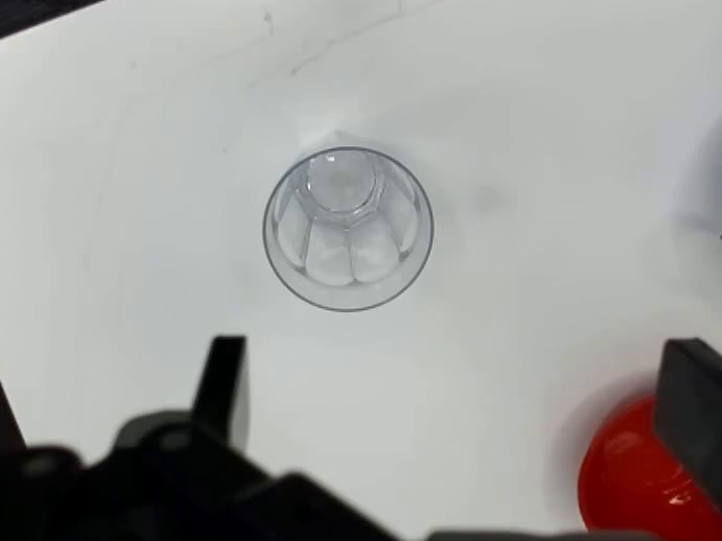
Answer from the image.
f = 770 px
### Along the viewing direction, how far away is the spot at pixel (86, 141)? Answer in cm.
54.9

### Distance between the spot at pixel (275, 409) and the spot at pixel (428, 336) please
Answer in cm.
14.0

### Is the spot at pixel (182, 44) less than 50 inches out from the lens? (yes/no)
Yes

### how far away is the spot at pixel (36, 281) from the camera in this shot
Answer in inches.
23.0

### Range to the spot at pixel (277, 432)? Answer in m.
0.635

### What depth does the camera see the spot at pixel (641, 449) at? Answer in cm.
64.2

